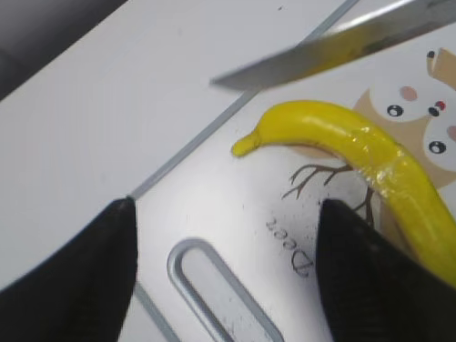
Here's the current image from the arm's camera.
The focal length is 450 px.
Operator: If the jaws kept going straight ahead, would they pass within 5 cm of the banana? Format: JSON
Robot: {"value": false}
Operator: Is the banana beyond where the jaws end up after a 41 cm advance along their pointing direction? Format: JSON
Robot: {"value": false}
